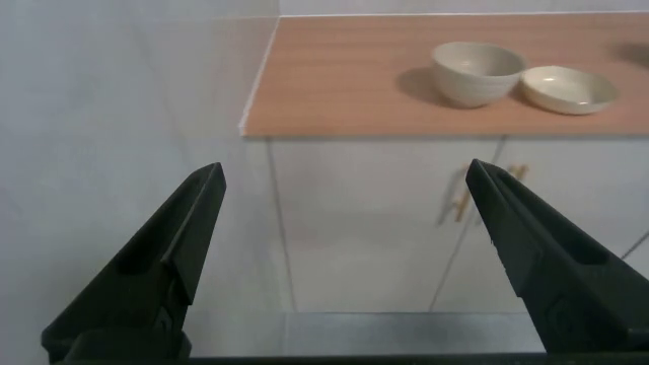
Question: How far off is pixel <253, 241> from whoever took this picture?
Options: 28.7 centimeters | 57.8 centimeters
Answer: 57.8 centimeters

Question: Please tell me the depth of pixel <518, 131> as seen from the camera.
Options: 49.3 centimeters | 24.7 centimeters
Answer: 49.3 centimeters

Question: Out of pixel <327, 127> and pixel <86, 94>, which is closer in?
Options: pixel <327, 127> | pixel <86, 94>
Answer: pixel <86, 94>

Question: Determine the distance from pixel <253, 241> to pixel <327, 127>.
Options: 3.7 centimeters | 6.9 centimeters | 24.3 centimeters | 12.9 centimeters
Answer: 24.3 centimeters

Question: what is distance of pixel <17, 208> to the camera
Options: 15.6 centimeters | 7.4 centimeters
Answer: 15.6 centimeters

